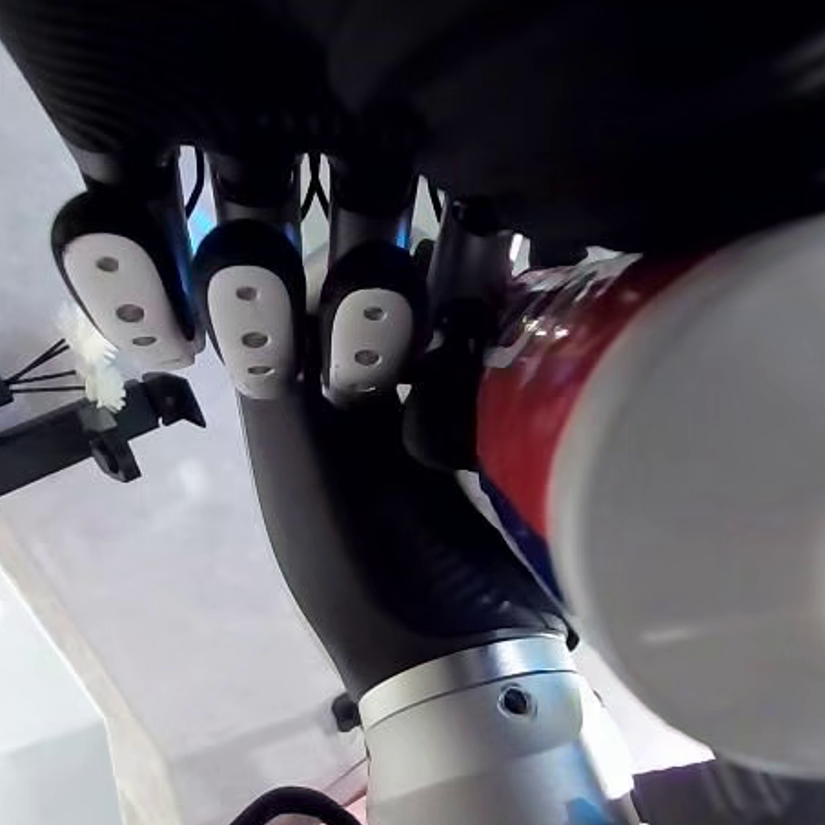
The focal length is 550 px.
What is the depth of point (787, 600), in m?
0.05
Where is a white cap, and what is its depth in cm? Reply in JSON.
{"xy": [749, 498], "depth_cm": 4.8}
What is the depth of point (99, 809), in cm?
35.8
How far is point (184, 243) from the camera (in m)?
0.09
